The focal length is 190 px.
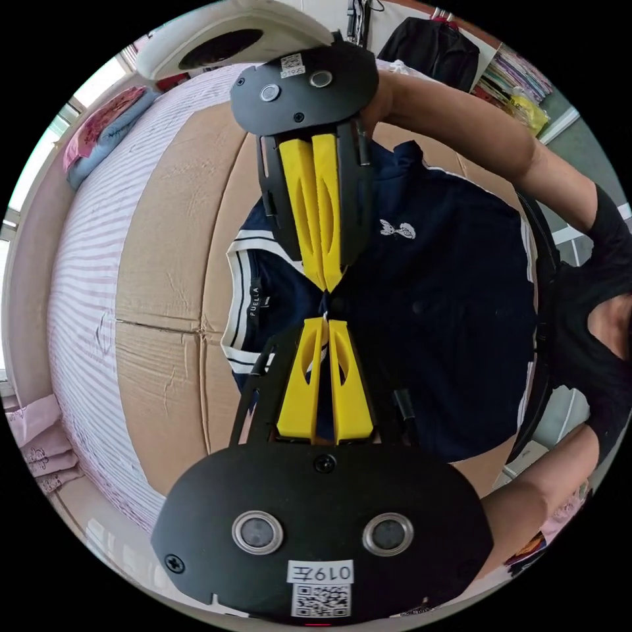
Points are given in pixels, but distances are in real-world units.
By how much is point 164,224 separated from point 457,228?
28.34 inches

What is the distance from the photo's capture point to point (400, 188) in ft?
1.07

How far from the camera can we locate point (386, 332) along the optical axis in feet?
1.07

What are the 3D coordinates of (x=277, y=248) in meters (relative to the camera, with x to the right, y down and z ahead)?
(-0.077, -0.134, 0.322)

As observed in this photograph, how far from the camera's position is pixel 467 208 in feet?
1.07

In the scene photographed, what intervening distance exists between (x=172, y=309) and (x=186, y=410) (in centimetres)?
24.3

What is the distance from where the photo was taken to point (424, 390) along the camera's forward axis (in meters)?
0.33

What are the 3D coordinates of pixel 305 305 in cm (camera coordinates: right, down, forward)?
(-2.5, -2.9, 33.0)

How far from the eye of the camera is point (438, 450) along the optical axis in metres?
0.32

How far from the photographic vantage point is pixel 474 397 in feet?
1.06

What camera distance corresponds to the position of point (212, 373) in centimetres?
34.9

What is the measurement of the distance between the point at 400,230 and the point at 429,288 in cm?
13.0

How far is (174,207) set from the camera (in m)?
0.34

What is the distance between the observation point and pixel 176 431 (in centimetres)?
34.6

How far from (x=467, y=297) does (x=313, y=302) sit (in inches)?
13.14

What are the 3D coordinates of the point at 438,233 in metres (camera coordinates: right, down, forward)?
(0.259, -0.190, 0.328)

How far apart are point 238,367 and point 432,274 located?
0.43 meters

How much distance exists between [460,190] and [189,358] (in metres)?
0.78
